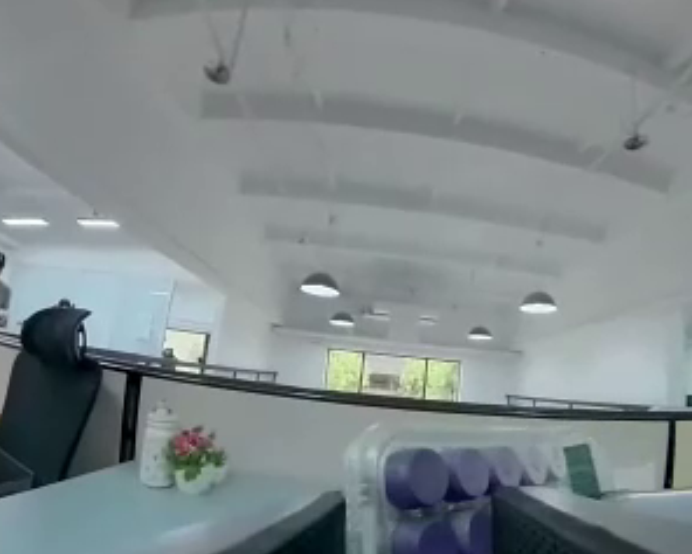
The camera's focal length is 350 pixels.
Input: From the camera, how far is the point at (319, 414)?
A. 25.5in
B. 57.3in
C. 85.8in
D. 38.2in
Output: D
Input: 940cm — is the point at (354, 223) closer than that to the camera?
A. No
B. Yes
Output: B
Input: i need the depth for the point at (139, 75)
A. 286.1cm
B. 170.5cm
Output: A
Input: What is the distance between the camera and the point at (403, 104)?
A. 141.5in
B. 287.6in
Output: A
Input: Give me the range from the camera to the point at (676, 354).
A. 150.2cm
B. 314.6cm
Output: B
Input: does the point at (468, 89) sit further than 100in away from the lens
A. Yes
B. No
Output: A
